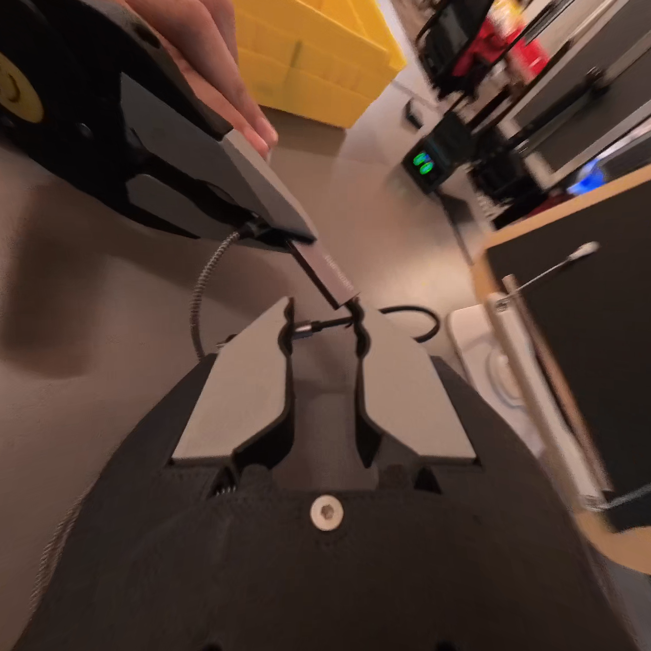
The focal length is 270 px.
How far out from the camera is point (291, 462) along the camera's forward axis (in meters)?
0.204

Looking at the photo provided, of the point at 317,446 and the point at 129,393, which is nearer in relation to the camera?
the point at 129,393

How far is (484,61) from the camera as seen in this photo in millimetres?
1846

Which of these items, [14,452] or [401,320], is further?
[401,320]

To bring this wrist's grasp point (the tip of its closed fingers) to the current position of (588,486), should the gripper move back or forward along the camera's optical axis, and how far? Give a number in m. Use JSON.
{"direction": "forward", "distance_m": 0.091}

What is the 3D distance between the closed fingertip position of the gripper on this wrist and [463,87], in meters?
2.774

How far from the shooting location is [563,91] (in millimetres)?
593

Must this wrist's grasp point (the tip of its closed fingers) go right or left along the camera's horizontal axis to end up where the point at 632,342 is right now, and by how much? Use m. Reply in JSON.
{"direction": "right", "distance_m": 0.279}

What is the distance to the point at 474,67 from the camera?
6.277 feet

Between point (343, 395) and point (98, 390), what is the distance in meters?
0.176

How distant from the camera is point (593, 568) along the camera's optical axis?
0.373 meters

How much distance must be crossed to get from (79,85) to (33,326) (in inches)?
4.91

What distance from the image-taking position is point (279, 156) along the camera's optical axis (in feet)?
1.019

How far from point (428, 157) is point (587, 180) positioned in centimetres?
198.6

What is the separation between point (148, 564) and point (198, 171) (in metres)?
0.145

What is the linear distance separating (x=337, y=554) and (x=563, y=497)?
0.521 m

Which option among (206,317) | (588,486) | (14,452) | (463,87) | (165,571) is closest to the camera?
(165,571)

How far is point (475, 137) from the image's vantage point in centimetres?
43.9

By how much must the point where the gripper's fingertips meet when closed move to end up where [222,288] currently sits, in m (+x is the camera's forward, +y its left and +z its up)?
(0.069, 0.083, 0.016)

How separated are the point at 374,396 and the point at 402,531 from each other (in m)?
0.034

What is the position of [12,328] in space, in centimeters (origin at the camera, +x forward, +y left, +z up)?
(14.8, 17.0, -0.2)

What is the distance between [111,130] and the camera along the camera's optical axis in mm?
124

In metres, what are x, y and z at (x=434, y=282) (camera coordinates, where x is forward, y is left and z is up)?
(0.399, -0.160, 0.062)

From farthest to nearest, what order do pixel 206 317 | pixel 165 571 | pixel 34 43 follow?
pixel 206 317, pixel 34 43, pixel 165 571

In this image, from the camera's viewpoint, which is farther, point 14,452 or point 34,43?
point 14,452

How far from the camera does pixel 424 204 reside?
0.464 m

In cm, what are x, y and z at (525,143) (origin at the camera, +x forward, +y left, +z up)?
(65.1, -47.7, 43.3)
